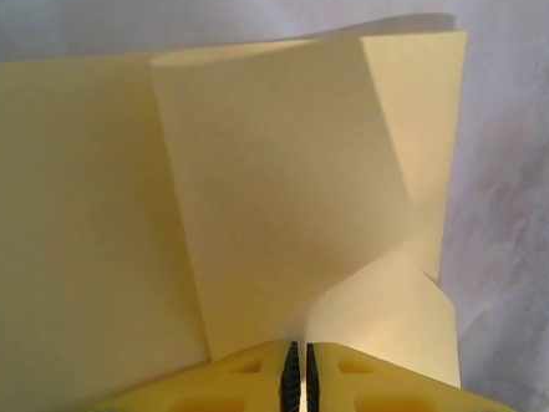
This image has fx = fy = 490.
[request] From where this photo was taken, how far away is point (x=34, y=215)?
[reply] around 2.3 in
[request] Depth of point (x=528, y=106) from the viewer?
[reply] around 4.8 in
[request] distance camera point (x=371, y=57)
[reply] around 3.2 in
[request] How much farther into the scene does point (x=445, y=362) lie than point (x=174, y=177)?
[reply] around 2.7 in
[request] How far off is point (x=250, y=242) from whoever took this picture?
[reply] around 3.1 in
